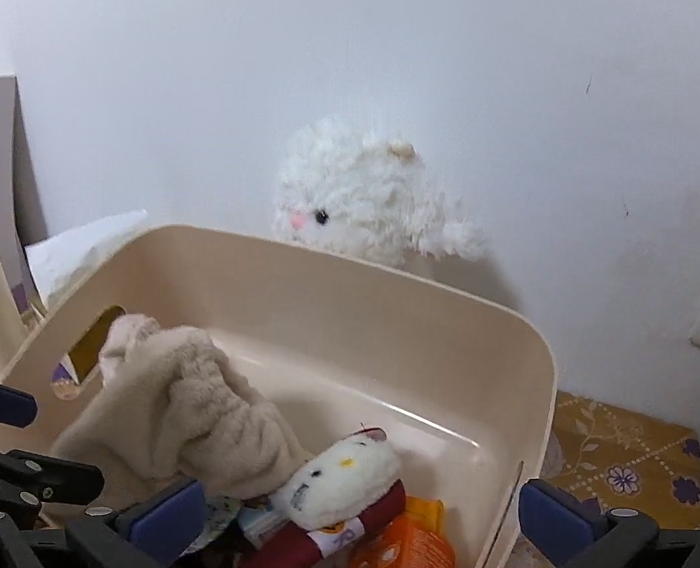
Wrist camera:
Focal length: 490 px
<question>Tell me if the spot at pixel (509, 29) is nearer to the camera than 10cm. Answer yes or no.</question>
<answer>No</answer>
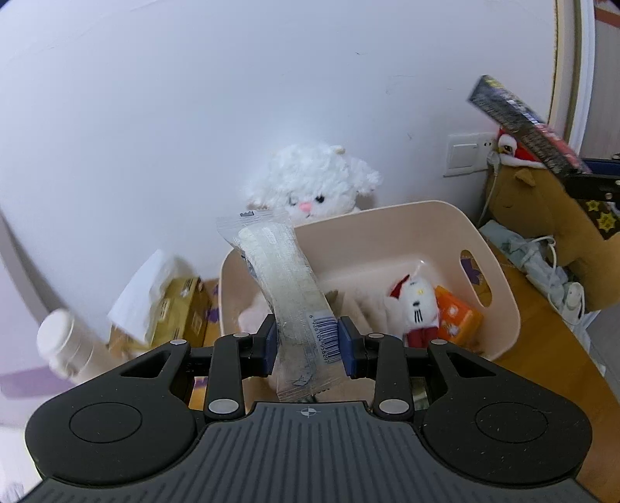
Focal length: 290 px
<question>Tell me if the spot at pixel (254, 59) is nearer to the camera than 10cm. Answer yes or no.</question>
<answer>No</answer>
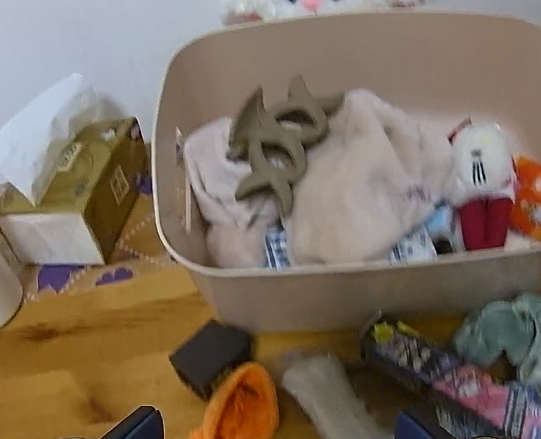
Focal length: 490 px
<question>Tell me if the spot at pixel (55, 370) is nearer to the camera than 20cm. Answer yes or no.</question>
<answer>No</answer>
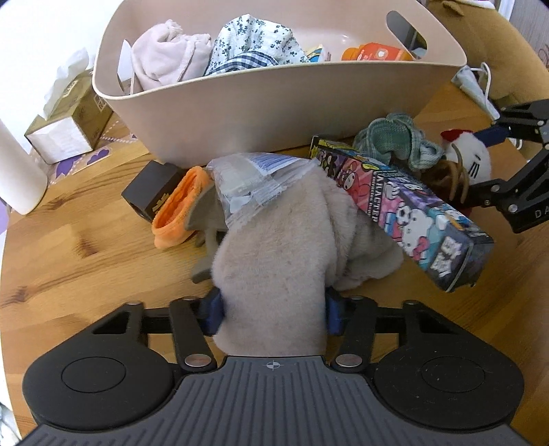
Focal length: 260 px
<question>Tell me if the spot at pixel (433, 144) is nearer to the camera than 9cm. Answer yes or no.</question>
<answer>No</answer>
